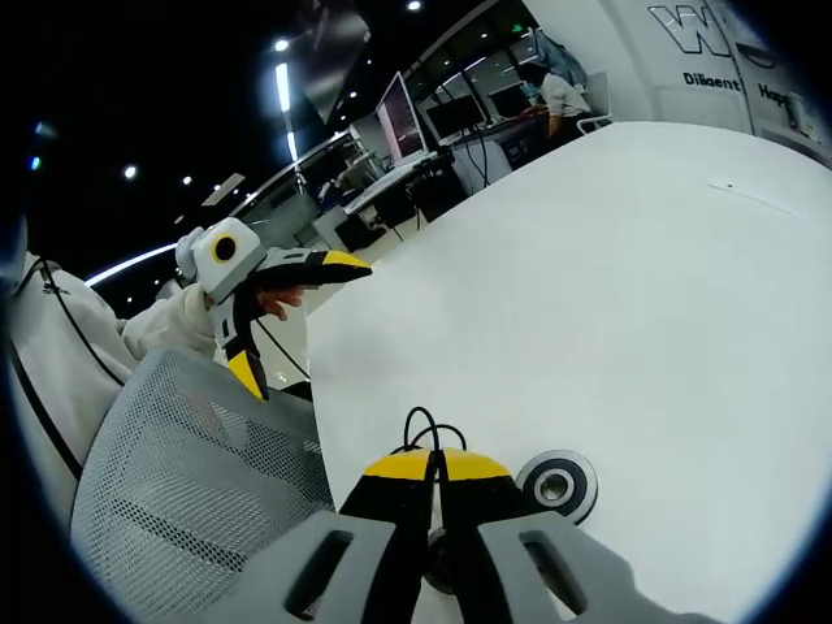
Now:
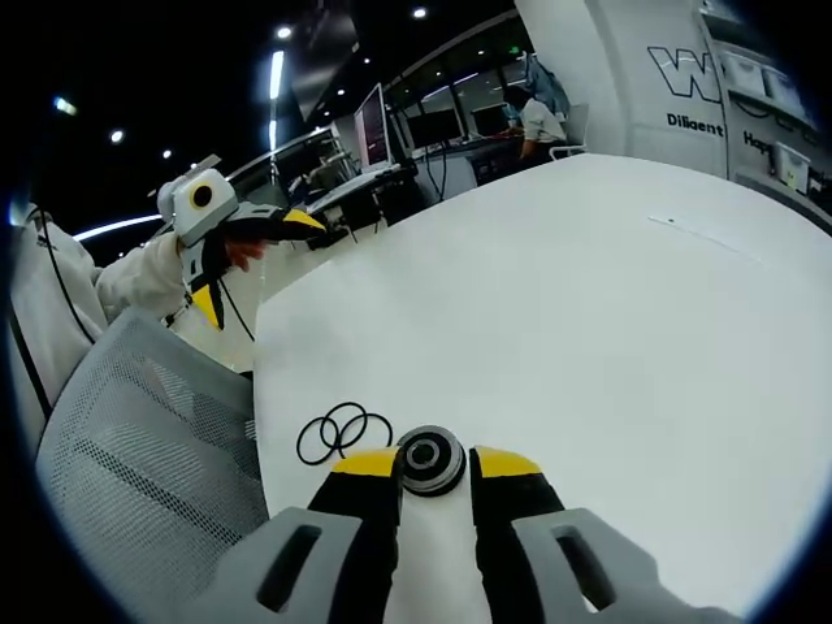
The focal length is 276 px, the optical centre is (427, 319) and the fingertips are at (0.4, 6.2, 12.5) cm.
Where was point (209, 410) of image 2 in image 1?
[263, 438]
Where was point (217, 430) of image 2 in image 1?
[276, 459]
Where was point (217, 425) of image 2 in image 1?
[274, 453]
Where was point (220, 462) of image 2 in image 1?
[282, 494]
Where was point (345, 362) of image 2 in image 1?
[402, 371]
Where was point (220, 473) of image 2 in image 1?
[284, 509]
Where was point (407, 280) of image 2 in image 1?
[454, 277]
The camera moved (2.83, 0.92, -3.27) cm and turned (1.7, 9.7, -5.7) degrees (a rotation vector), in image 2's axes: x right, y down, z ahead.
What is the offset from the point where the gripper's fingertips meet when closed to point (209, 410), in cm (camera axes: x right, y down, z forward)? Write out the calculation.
Same point in image 1: (263, 438)
Lens distortion: too large to triangulate
Depth ≈ 21.8 cm
Right of the camera ≈ -23.6 cm
Down from the camera ≈ 9.9 cm
From the fingertips = (right, down, depth) − fingertips = (-23.6, 9.9, 21.8) − (0.4, 6.2, 12.5) = (-24.0, 3.7, 9.3) cm
Is that point where the fingertips would close? no
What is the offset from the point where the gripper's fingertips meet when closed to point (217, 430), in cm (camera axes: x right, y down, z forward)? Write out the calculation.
Same point in image 1: (276, 459)
Lens distortion: too large to triangulate
Depth ≈ 20.9 cm
Right of the camera ≈ -22.0 cm
Down from the camera ≈ 11.7 cm
From the fingertips = (right, down, depth) − fingertips = (-22.0, 11.7, 20.9) − (0.4, 6.2, 12.5) = (-22.4, 5.5, 8.4) cm
Is that point where the fingertips would close? no
